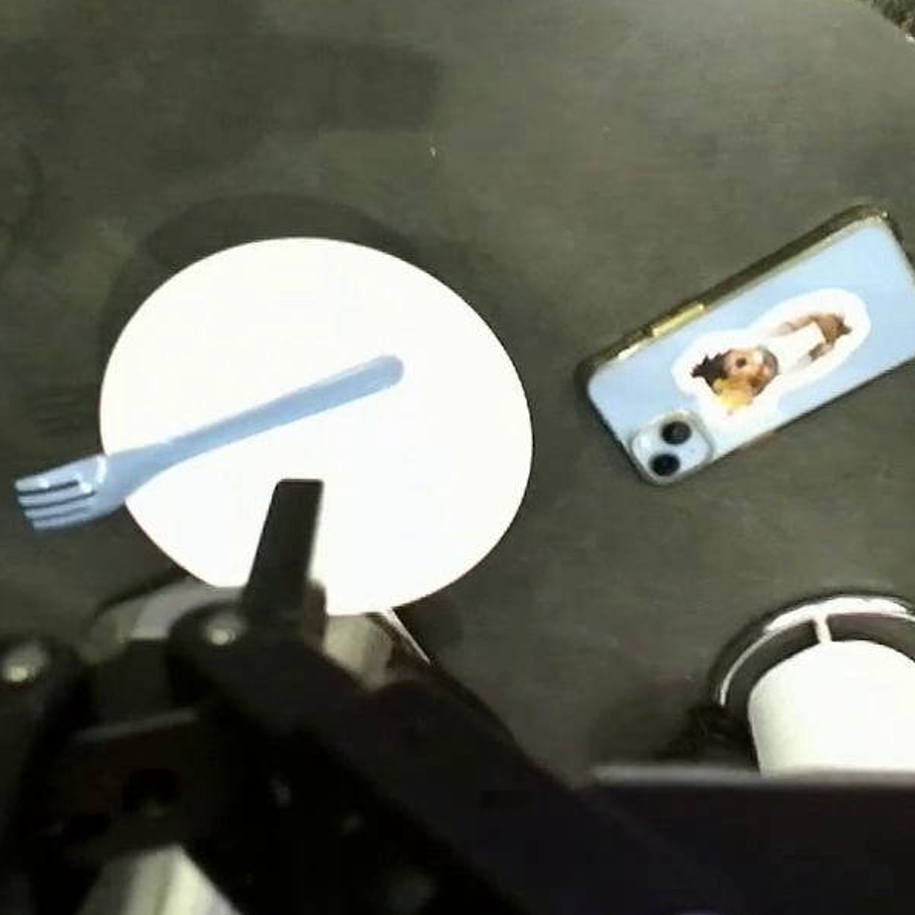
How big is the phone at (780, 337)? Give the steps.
Actual size ~ 15.4 cm
Opposite edges: (608, 428), (912, 269)
Size in pixels = sqrt((912 - 608)**2 + (428 - 269)**2) = 343 px
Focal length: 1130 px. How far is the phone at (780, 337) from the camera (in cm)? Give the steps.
Distance = focal length * actual size / size in pixels = 1130 * 15.4 / 343 = 50.7 cm
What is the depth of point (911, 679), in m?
0.581
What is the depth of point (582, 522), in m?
0.584
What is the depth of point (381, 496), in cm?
50.3
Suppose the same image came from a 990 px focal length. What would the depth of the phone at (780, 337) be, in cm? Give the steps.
Distance = focal length * actual size / size in pixels = 990 * 15.4 / 343 = 44.4 cm
